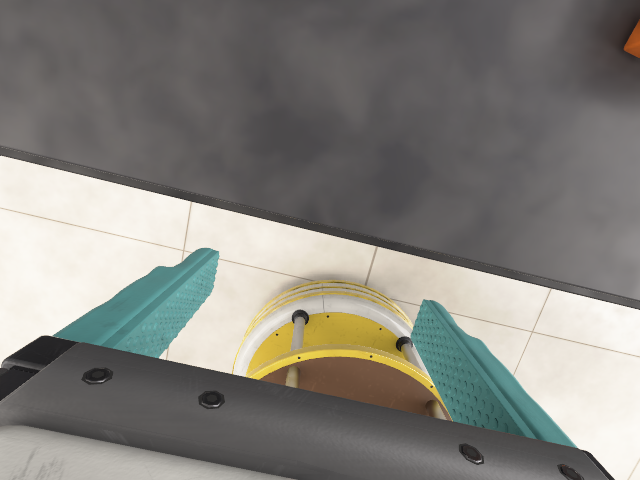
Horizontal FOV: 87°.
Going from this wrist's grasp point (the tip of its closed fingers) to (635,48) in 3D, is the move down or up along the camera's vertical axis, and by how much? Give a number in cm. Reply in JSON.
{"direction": "up", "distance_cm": 13.0}

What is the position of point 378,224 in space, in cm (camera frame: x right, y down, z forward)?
(3.6, -0.9, 20.7)

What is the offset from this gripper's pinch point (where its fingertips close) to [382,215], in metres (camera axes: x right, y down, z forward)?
(0.039, -0.045, 0.022)

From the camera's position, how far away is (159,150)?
19.7 cm

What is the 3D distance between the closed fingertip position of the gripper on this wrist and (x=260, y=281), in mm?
960

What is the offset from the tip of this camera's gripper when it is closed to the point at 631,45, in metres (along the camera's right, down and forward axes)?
(0.165, -0.132, -0.005)

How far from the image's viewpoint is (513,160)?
19.8 cm

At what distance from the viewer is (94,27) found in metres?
0.18

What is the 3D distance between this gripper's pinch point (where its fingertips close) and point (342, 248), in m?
0.91

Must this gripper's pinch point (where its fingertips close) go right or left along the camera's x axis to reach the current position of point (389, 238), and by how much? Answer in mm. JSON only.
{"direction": "right", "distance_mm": 44}

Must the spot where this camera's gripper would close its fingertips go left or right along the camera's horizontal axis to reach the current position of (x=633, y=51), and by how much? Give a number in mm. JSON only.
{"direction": "right", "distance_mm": 168}

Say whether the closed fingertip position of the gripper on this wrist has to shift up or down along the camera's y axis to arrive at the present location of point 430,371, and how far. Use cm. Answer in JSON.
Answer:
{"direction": "down", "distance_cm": 3.0}

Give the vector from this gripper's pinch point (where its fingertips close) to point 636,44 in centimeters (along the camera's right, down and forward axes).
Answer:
(16.5, -13.1, -0.8)

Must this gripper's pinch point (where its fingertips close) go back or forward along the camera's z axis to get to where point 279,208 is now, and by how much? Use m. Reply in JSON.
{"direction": "forward", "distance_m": 0.021}

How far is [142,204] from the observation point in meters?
1.06

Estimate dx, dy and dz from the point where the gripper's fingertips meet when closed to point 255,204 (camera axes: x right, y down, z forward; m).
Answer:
(-0.038, -0.051, 0.021)

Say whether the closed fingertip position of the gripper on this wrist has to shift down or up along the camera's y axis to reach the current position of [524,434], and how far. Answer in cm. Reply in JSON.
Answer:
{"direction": "down", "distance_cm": 2.3}
